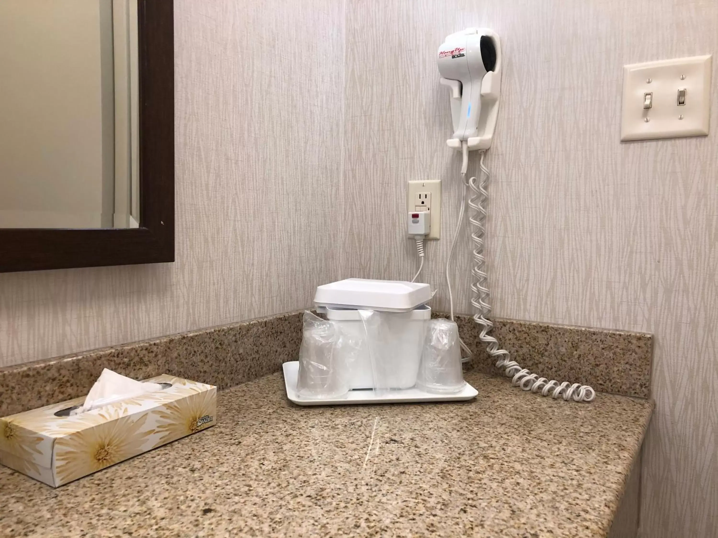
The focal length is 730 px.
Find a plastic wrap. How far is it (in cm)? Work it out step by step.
Location: (325, 359)
Edge pixels: (324, 397), (327, 321)
Apparent size = √((327 - 324)² + (397 - 321)²) = 76 px
True size ≈ 11.3 cm
Distance from the camera = focal length · true size / apparent size = 730 · 11.3 / 76 = 108.5 cm
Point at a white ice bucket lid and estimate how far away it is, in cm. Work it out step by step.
Location: (373, 295)
Edge pixels: (315, 294), (430, 295)
Apparent size = √((430 - 315)² + (295 - 294)²) = 115 px
True size ≈ 17.3 cm
Distance from the camera = focal length · true size / apparent size = 730 · 17.3 / 115 = 109.8 cm
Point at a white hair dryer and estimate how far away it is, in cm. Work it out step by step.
Location: (472, 84)
Edge pixels: (470, 28), (474, 148)
Apparent size = √((474 - 470)² + (148 - 28)²) = 120 px
True size ≈ 20.1 cm
Distance from the camera = focal length · true size / apparent size = 730 · 20.1 / 120 = 122.3 cm
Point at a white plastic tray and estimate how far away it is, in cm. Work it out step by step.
Location: (370, 394)
Edge pixels: (284, 385), (474, 397)
Apparent size = √((474 - 284)² + (397 - 385)²) = 190 px
True size ≈ 28.4 cm
Distance from the camera = focal length · true size / apparent size = 730 · 28.4 / 190 = 109.1 cm
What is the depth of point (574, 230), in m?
1.177
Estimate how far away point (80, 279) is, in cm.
97.0
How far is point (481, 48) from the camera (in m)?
1.191
